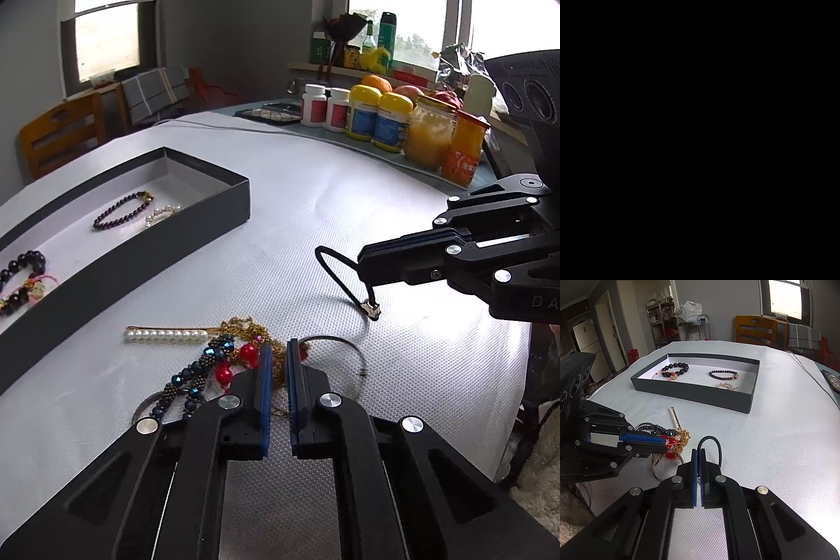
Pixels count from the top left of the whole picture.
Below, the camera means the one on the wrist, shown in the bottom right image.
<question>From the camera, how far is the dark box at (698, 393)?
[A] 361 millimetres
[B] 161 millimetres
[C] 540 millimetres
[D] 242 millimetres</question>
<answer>D</answer>
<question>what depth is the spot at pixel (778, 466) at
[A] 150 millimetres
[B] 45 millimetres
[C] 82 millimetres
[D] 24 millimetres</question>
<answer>A</answer>
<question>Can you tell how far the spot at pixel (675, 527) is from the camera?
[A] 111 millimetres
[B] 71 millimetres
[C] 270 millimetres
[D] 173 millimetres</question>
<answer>A</answer>
